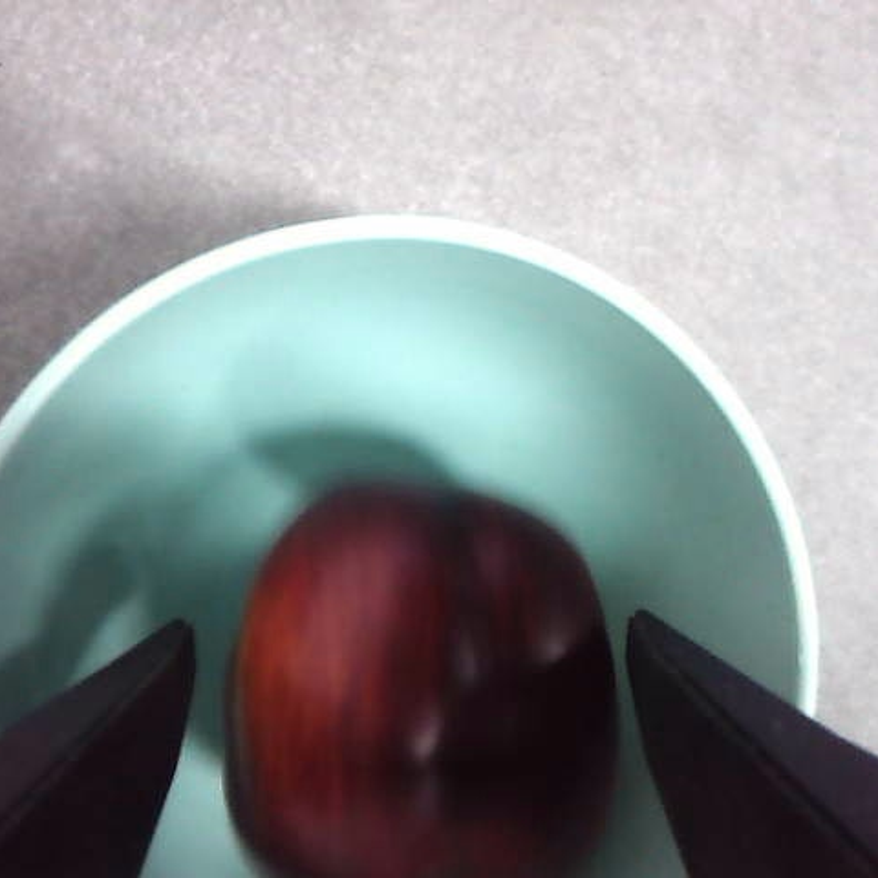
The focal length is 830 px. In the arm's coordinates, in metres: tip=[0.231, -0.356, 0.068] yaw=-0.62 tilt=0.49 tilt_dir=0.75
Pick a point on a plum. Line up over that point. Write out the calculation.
Plum: pixel (419, 697)
Spot straight below the gripper: (420, 639)
Error right in the image ≈ -0.003 m
Error up in the image ≈ -0.005 m
Image right, in the arm's axes = (cos(yaw), sin(yaw)) = (cos(-0.62), sin(-0.62)) = (0.814, -0.581)
Image up, in the arm's axes = (-sin(yaw), cos(yaw)) = (0.581, 0.814)
Move = error right × image right + error up × image up = -0.003 × (0.814, -0.581) + (-0.005) × (0.581, 0.814) = (-0.005, -0.002) m
Goal = tip + move = (0.231, -0.356) + (-0.005, -0.002) = (0.226, -0.358) m
Distance to move = √((-0.005)² + (-0.002)²) = 0.005 m
Lined up to begin with (within 0.02 m)? 0.005 < 0.02, so yes
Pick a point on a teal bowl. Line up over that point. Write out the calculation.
Teal bowl: pixel (363, 310)
Spot straight below the gripper: (420, 639)
Error right in the image ≈ -0.009 m
Error up in the image ≈ 0.052 m
Image right, in the arm's axes = (cos(yaw), sin(yaw)) = (cos(-0.62), sin(-0.62)) = (0.814, -0.581)
Image up, in the arm's axes = (-sin(yaw), cos(yaw)) = (0.581, 0.814)
Move = error right × image right + error up × image up = -0.009 × (0.814, -0.581) + 0.052 × (0.581, 0.814) = (0.023, 0.048) m
Goal = tip + move = (0.231, -0.356) + (0.023, 0.048) = (0.254, -0.308) m
Distance to move = √(0.023² + 0.048²) = 0.053 m
Lined up to begin with (within 0.02 m)? 0.053 ≥ 0.02, so no
